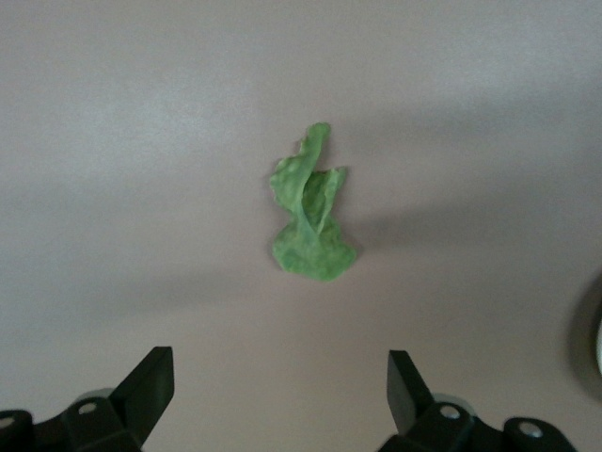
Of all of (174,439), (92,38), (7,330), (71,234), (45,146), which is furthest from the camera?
(174,439)

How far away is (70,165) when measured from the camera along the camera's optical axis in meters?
0.314

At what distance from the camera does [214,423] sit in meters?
0.387

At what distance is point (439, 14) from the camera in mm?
279

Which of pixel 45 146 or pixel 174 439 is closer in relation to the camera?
pixel 45 146

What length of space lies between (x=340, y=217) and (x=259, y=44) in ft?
0.514

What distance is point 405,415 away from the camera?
12.2 cm

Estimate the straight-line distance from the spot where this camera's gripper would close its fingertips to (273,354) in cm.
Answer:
20.9

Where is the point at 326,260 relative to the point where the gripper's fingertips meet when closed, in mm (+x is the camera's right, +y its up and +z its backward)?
(29, 37, -136)

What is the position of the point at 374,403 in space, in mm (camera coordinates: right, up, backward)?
(74, -180, -378)

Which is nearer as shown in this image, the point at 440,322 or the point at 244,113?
the point at 244,113

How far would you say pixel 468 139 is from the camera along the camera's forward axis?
30.4 centimetres

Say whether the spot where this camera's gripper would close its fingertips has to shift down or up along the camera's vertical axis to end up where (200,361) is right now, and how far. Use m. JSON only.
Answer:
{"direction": "down", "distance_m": 0.070}

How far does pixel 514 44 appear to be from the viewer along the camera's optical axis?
28.4 cm

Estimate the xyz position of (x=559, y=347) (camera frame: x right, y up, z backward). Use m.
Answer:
(0.252, -0.115, -0.357)

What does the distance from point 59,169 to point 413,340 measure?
36.1 cm

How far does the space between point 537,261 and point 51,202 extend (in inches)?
17.47

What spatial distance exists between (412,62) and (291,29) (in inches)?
3.91

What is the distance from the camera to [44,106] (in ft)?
0.985

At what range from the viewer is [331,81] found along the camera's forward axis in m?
0.293

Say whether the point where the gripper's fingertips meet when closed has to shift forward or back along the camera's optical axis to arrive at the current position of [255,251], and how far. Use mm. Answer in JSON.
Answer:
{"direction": "forward", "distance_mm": 170}

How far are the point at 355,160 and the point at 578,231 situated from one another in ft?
0.695

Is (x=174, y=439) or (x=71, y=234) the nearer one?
(x=71, y=234)

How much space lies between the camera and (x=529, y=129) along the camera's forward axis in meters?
0.301

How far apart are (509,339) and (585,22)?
0.912 feet

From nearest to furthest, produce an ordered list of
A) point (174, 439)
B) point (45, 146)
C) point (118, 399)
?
point (118, 399)
point (45, 146)
point (174, 439)

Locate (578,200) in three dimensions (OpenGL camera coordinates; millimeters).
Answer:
(241, 26, -317)
